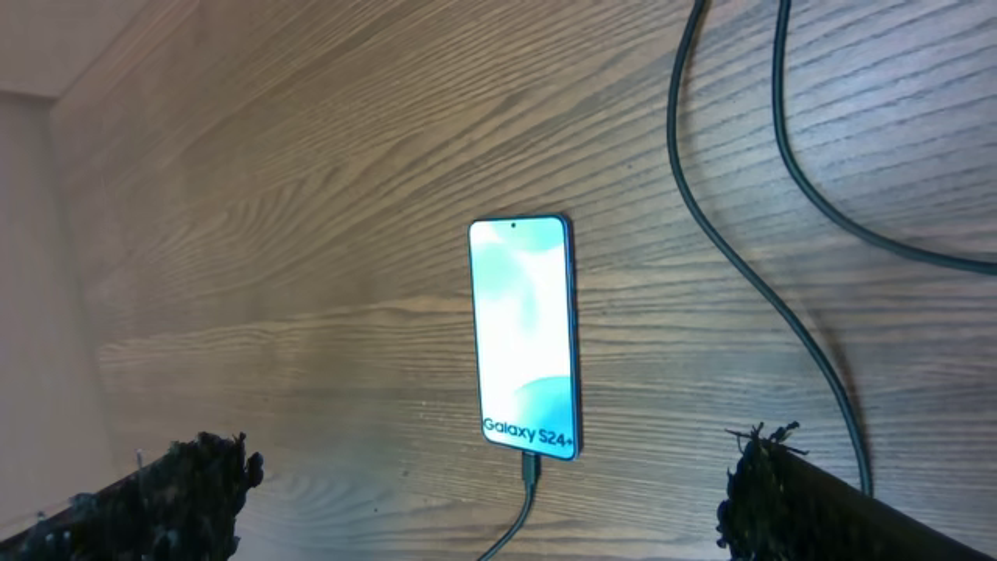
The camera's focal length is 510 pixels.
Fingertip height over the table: 21.5 cm
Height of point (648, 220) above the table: 0.0 cm
